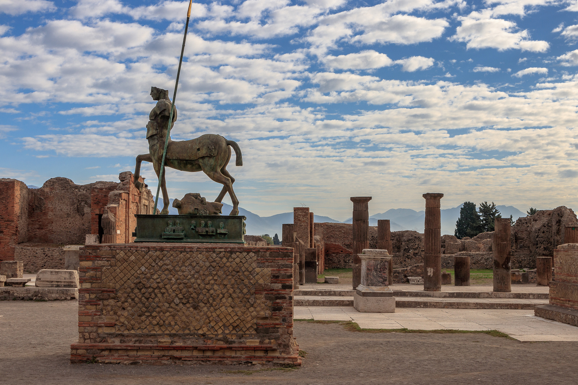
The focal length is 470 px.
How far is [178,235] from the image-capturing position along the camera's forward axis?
21.9 ft

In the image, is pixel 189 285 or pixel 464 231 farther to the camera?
pixel 464 231

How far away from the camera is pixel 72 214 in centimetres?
2886

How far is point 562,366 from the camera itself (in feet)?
20.4

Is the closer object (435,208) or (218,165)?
(218,165)

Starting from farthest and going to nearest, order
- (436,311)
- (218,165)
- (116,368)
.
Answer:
(436,311) > (218,165) > (116,368)

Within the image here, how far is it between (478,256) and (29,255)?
24919mm

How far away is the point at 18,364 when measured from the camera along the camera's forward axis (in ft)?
19.9

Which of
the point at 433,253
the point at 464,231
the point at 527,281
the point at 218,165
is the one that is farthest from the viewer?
the point at 464,231

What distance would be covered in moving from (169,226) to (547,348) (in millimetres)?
6108

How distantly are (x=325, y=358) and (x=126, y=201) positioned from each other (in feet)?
68.6

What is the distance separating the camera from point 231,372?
18.8ft

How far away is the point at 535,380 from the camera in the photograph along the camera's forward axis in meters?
5.51

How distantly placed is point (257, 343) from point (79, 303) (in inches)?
92.9

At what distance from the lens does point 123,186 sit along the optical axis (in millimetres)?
25531

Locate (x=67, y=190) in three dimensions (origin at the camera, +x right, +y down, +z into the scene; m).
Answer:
(-13.70, -0.11, 29.05)

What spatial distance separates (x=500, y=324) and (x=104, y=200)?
848 inches

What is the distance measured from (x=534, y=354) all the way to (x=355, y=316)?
4467mm

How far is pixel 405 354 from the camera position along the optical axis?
6879 mm

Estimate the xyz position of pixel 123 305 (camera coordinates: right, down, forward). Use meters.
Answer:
(-2.17, 1.48, 6.15)

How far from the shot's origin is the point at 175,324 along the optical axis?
20.1ft

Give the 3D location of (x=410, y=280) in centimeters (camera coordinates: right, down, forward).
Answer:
(520, 377, 2003)

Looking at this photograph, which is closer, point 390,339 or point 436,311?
point 390,339
